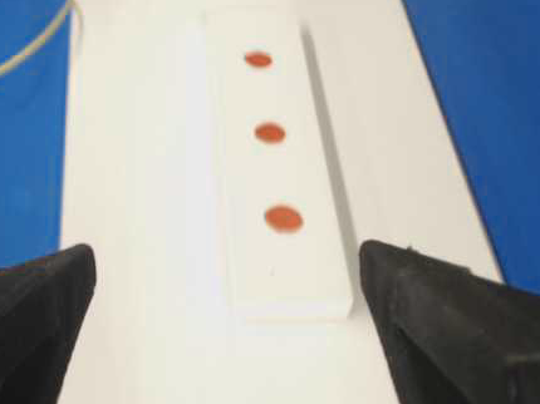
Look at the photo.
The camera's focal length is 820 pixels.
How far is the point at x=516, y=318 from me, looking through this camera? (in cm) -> Around 9.8 cm.
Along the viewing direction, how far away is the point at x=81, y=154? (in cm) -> The camera is 43.5 cm from the point at x=81, y=154.
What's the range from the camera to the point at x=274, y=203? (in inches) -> Close to 15.5 in.
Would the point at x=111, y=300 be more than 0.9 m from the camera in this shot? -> No.
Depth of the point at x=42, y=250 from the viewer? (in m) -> That's 0.397 m.
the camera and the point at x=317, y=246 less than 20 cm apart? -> No.
